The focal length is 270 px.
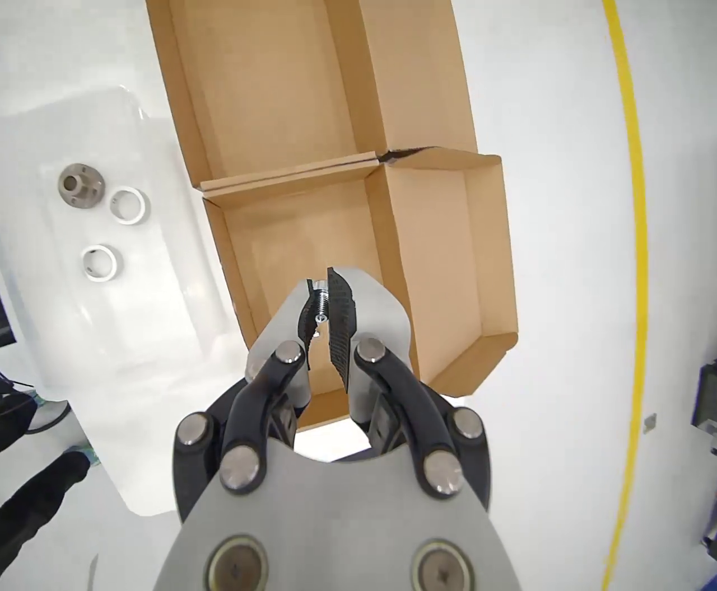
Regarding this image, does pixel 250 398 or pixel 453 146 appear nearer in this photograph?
pixel 250 398

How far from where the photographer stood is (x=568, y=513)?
3.447 ft

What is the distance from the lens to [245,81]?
1.113 ft

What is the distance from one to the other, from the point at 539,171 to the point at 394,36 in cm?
46.8

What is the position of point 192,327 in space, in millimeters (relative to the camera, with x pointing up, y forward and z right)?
(-58, 379, -214)

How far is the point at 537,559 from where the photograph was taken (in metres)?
1.12

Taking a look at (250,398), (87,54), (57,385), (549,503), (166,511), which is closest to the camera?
(250,398)

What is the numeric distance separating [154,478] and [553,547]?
170.1cm

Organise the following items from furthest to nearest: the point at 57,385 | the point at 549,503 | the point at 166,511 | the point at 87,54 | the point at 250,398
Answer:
1. the point at 549,503
2. the point at 166,511
3. the point at 57,385
4. the point at 87,54
5. the point at 250,398

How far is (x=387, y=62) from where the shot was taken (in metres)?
0.32

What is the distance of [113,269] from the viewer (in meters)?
0.35

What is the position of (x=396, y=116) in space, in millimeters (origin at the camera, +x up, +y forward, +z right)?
(214, 333, 64)

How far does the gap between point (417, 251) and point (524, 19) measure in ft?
2.06

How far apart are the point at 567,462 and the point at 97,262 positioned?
1511 mm

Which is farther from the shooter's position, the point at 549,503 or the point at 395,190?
the point at 549,503

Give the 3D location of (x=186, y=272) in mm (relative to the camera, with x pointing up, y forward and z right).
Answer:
(19, 367, -215)

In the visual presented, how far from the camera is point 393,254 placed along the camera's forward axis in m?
0.36

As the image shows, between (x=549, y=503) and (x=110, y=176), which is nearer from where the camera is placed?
(x=110, y=176)

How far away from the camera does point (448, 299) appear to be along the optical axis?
416 mm

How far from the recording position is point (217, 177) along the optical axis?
352 mm

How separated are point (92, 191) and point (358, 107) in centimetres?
35.5

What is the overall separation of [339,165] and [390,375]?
0.956 ft

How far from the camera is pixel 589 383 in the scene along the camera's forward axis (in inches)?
33.69
